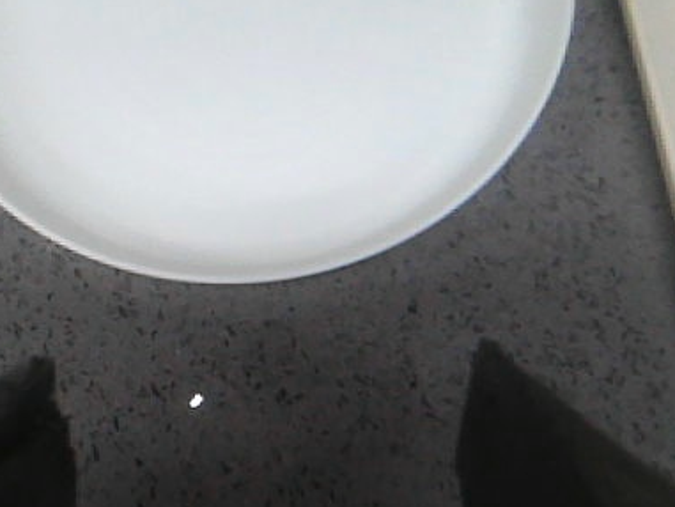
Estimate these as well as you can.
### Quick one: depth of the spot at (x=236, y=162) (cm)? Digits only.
24

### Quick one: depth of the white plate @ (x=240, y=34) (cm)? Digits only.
25

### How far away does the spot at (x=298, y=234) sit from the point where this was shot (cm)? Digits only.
23

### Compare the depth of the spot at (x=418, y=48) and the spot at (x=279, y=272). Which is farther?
spot at (x=418, y=48)

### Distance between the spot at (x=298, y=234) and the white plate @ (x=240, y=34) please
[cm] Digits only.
7

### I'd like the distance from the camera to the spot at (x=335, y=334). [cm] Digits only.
23

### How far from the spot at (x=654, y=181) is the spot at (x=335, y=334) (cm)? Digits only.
10

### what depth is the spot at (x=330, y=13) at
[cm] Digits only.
26

